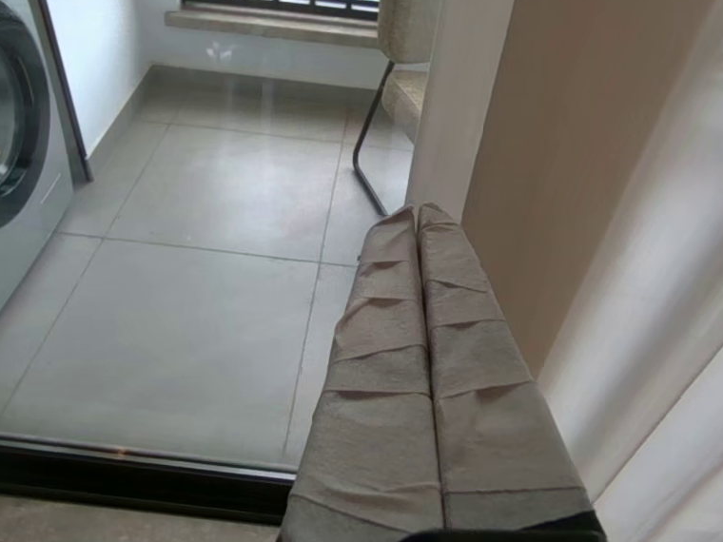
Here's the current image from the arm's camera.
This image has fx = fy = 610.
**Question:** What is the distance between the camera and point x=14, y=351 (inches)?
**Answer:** Approximately 51 inches.

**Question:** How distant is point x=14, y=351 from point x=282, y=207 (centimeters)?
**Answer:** Estimated: 70 centimeters.

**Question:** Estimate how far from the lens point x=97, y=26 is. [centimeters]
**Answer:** About 158 centimeters.

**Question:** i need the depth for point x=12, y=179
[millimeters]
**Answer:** About 1269 millimeters from the camera.

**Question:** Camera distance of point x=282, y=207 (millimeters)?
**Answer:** It's roughly 1631 millimeters from the lens.

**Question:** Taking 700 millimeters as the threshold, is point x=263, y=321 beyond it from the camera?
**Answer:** Yes

